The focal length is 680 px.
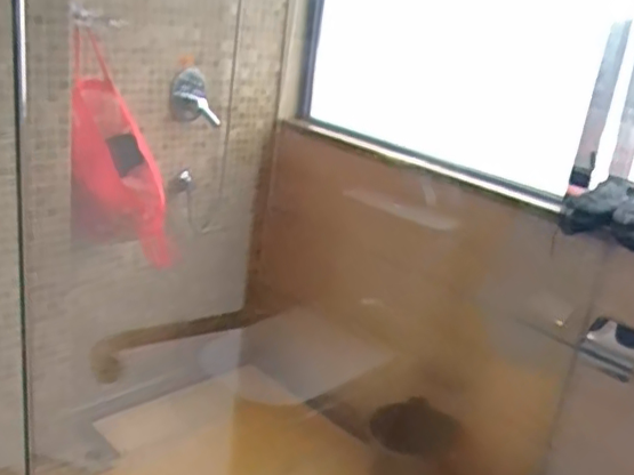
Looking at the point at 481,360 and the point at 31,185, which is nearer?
the point at 31,185

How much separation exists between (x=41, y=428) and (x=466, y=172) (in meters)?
1.066

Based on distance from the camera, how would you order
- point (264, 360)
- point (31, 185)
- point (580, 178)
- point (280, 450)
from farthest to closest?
point (264, 360) → point (280, 450) → point (580, 178) → point (31, 185)

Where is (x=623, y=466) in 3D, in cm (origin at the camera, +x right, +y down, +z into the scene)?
(59.7, 44.7, 130.0)

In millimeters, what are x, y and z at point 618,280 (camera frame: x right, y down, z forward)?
(560, 80, 1236)

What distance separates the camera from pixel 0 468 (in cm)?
142.5

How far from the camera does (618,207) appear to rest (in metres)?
1.209

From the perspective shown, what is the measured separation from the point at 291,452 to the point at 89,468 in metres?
0.431

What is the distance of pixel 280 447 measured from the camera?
1521mm

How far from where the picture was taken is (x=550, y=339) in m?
1.337

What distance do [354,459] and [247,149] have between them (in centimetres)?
75.2

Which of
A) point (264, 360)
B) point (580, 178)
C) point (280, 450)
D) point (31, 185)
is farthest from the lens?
point (264, 360)

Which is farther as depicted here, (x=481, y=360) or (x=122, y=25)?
(x=481, y=360)

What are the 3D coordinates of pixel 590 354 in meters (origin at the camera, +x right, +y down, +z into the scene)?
(0.532, 0.228, 1.301)

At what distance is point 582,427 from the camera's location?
1329 millimetres

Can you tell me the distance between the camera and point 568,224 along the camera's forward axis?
4.124ft

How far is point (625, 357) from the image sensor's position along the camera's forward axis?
4.119 ft

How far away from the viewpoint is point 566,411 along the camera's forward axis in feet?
4.401

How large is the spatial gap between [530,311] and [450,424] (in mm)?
321

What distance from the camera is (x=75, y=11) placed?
3.942 feet

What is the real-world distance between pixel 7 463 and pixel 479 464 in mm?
1013

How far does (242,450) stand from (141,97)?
2.587 ft
